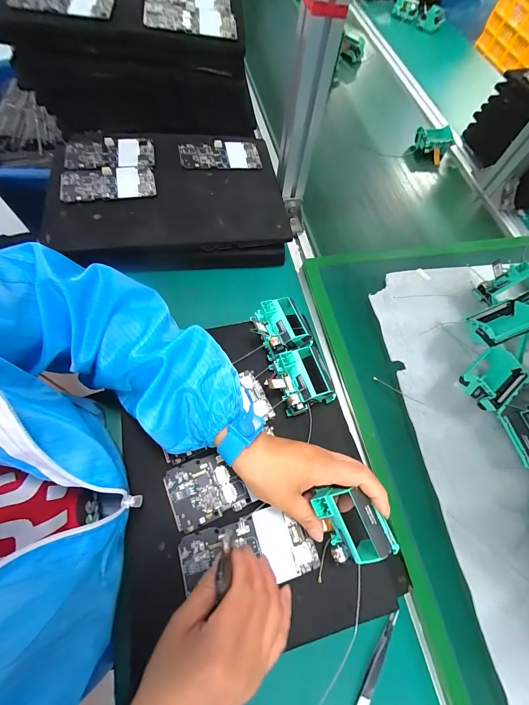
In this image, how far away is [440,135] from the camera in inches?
26.18

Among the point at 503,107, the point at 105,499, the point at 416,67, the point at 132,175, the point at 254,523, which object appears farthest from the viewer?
the point at 416,67

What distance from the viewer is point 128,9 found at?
422 mm

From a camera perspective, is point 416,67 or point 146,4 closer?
point 146,4

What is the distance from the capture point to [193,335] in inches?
12.03

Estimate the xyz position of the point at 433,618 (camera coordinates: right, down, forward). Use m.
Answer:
(0.170, 0.269, 0.299)

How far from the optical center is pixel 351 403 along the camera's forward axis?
40.8 cm

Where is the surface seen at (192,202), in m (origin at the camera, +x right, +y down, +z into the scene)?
(-0.107, -0.225, 0.463)

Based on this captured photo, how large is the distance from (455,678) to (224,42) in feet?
2.626

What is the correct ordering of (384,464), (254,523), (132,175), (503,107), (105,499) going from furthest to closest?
1. (503,107)
2. (132,175)
3. (384,464)
4. (254,523)
5. (105,499)

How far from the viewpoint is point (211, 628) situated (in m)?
0.213

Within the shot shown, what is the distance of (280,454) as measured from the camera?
0.279 metres

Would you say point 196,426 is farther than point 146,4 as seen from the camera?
No

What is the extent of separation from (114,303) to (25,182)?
53.8 cm

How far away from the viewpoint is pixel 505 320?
434 mm

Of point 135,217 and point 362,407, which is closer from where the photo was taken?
point 362,407

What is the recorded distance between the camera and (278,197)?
490mm

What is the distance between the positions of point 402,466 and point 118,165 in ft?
1.912

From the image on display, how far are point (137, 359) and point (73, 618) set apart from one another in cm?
19.5

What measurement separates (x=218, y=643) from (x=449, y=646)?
0.238 metres

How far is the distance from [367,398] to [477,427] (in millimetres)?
147

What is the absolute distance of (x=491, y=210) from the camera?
2.024ft

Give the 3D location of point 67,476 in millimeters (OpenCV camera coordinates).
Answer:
(-128, 81, 196)
